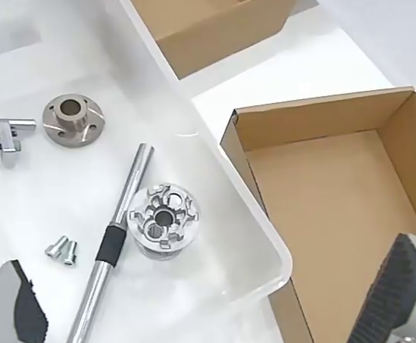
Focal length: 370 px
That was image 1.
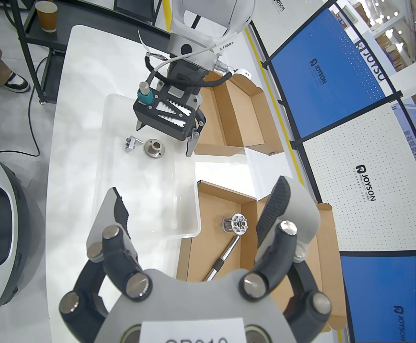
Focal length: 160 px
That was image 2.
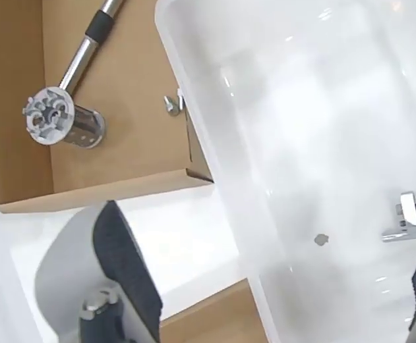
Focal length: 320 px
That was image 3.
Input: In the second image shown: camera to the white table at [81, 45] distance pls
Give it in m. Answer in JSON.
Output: {"estimate_m": 0.391}
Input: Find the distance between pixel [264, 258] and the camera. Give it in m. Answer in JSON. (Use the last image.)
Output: {"estimate_m": 0.264}
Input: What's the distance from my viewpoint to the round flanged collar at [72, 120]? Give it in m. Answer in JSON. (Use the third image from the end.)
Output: {"estimate_m": 0.350}
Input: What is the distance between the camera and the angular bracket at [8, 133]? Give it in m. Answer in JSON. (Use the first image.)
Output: {"estimate_m": 0.339}
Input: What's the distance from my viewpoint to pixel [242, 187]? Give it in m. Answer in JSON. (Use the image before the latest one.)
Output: {"estimate_m": 0.553}
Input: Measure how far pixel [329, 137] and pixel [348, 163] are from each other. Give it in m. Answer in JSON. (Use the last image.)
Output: {"estimate_m": 0.031}
